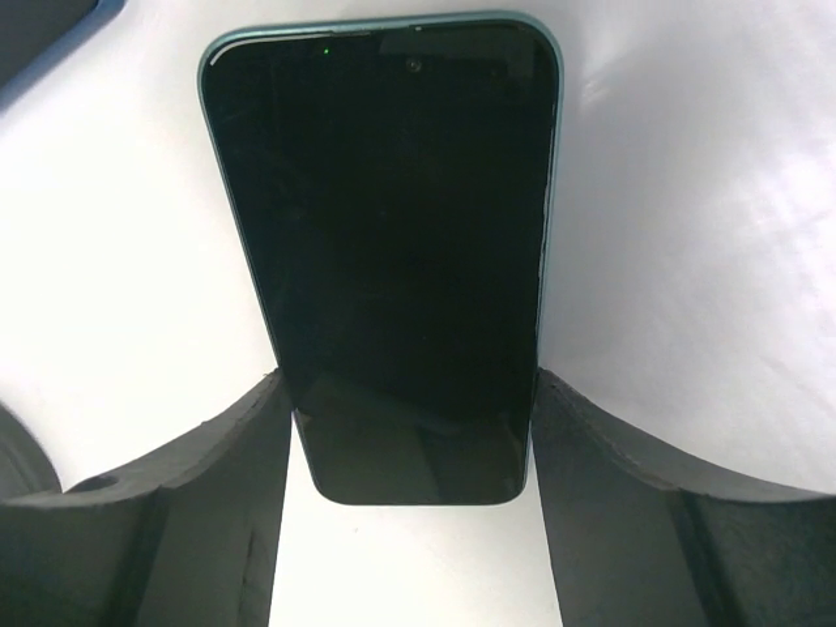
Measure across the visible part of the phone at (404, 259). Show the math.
Real size ~ 6.8 cm
Endpoints: (248, 259), (542, 259)
Apparent size = 542 - 248 = 294 px
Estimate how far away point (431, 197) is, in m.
0.107
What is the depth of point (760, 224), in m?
0.116
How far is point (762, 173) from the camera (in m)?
0.111
